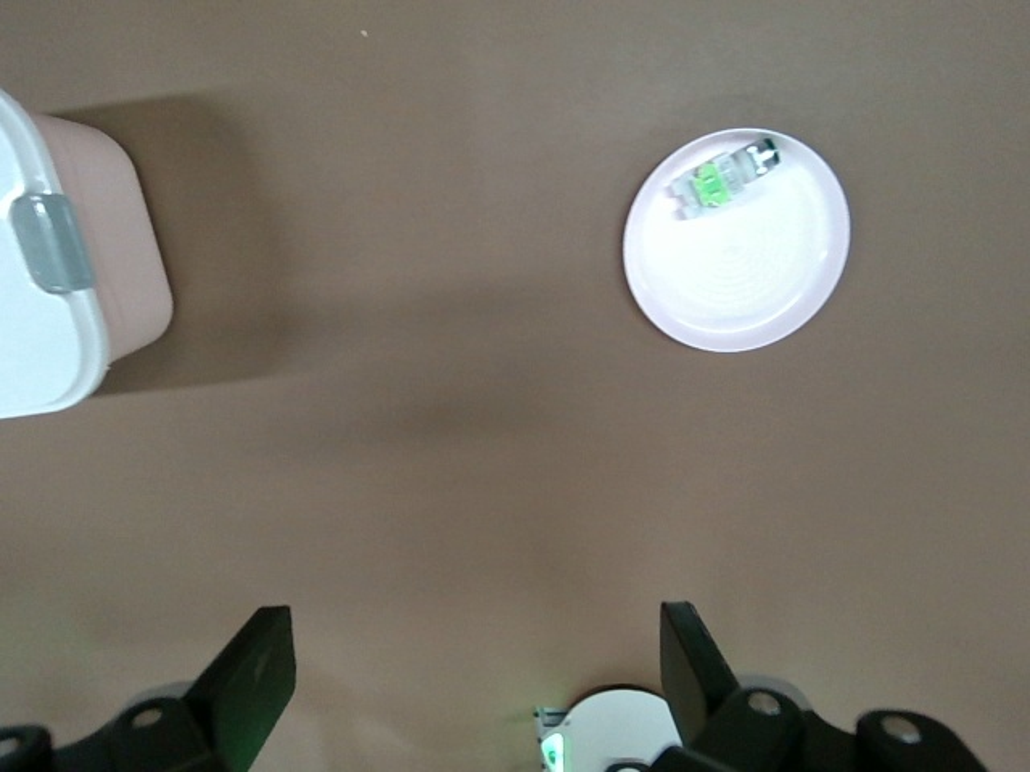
**Is the breadth of the plate smaller than 10 cm?**
No

**What distance separates the plate from the camera (centimeters)?**
Relative to the camera, the plate sits at a depth of 54.5 cm.

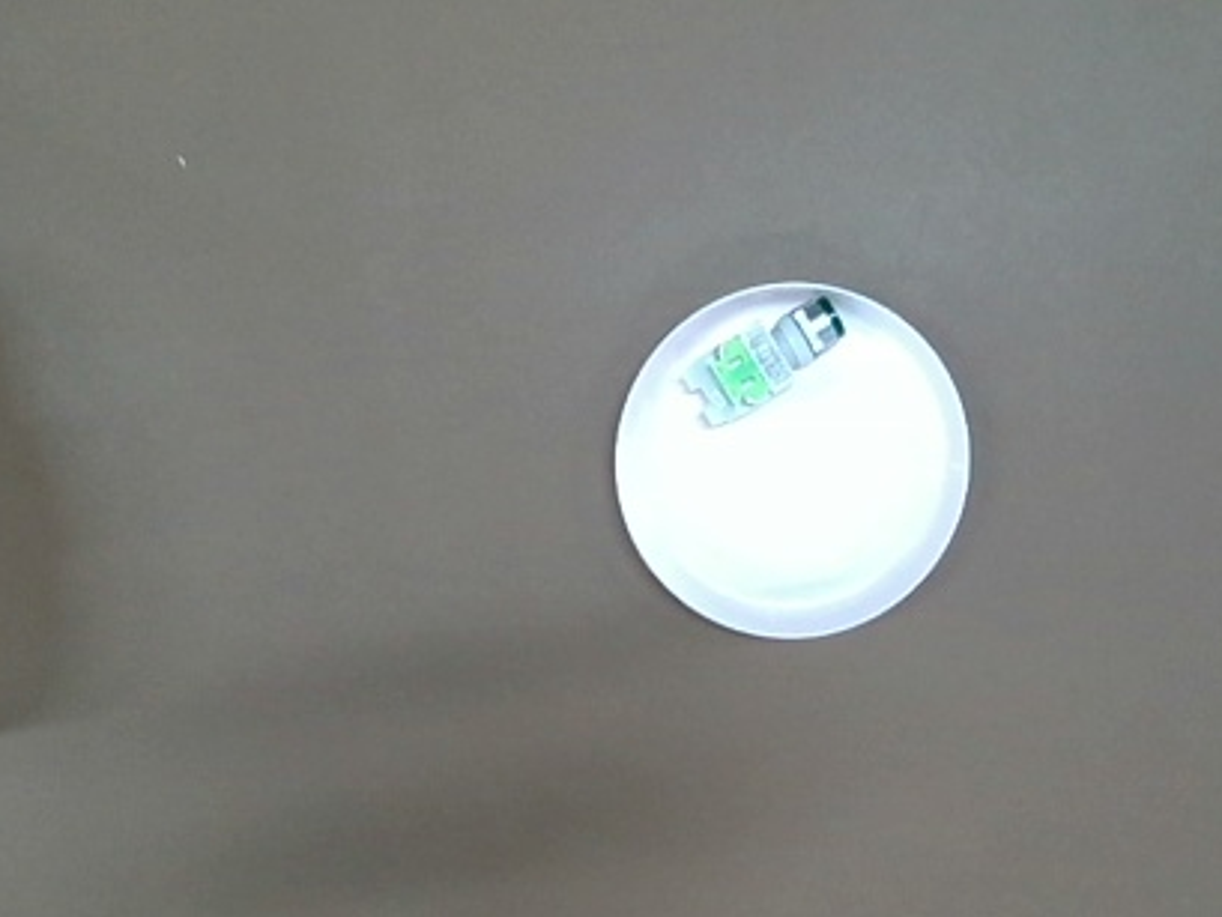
**What distance separates the plate at pixel (790, 521) from the camera (centimeters)?**
Relative to the camera, the plate at pixel (790, 521) sits at a depth of 62.1 cm.

